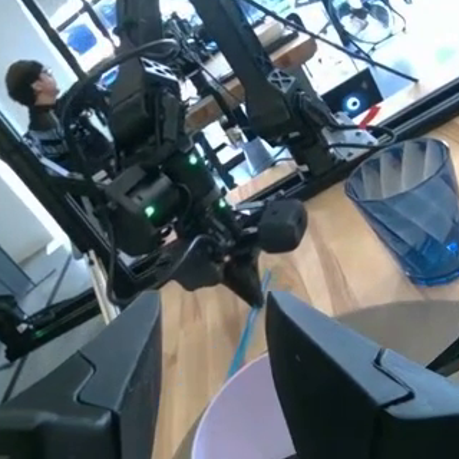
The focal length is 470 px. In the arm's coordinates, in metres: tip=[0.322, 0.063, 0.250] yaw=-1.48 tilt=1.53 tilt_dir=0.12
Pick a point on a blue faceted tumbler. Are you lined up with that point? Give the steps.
Blue faceted tumbler: at (422, 188)
Where the gripper would land if lowered vertically: below the image
Error right in the image ≈ 0.116 m
Error up in the image ≈ 0.260 m
Image right, in the arm's axes = (cos(yaw), sin(yaw)) = (cos(-1.48), sin(-1.48)) = (0.091, -0.996)
Image up, in the arm's axes = (-sin(yaw), cos(yaw)) = (0.996, 0.091)
Move = error right × image right + error up × image up = 0.116 × (0.091, -0.996) + 0.260 × (0.996, 0.091) = (0.270, -0.092) m
New position = tip + move = (0.322, 0.063) + (0.270, -0.092) = (0.592, -0.029) m
Length of the move = √(0.270² + (-0.092)²) = 0.285 m
Lined up (within 0.02 m)? 0.285 ≥ 0.02, so no
